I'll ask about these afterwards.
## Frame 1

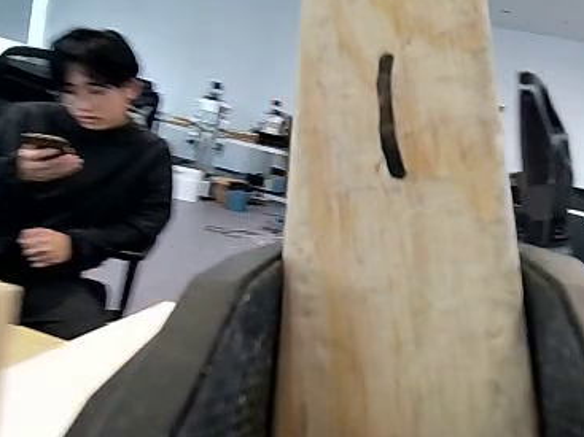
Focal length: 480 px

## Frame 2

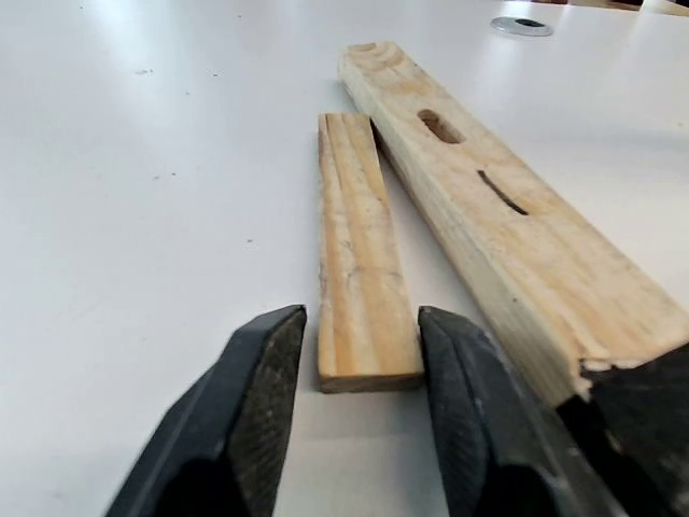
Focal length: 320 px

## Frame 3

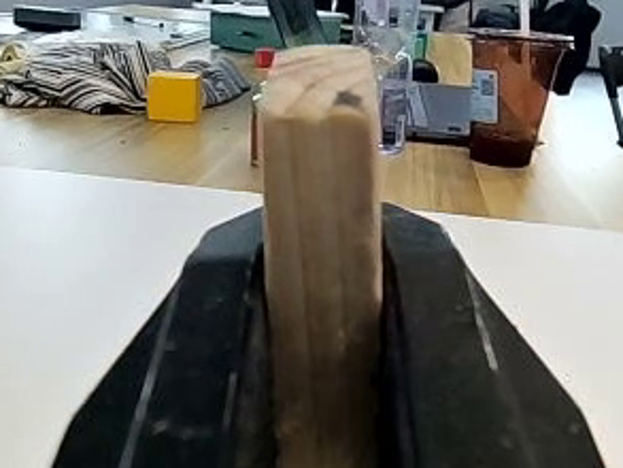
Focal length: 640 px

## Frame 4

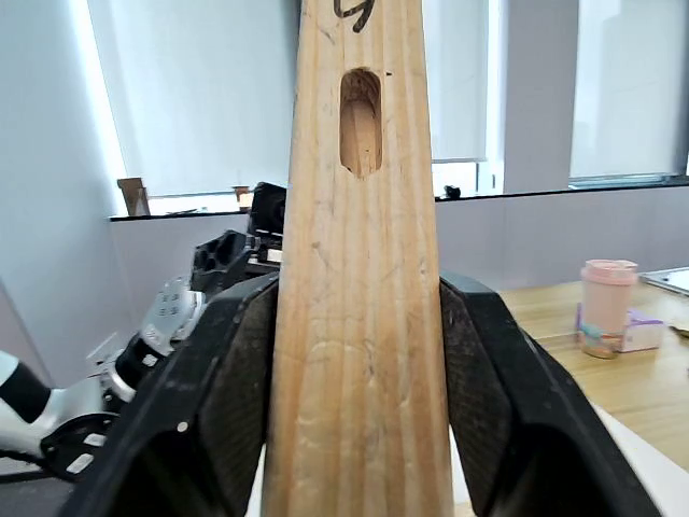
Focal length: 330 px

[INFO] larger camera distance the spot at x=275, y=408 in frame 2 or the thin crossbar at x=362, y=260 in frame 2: the thin crossbar at x=362, y=260 in frame 2
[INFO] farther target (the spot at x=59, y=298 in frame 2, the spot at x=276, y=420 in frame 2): the spot at x=59, y=298 in frame 2
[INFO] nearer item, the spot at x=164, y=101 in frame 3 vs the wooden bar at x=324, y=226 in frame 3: the wooden bar at x=324, y=226 in frame 3
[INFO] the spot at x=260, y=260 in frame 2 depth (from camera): 13.2 centimeters
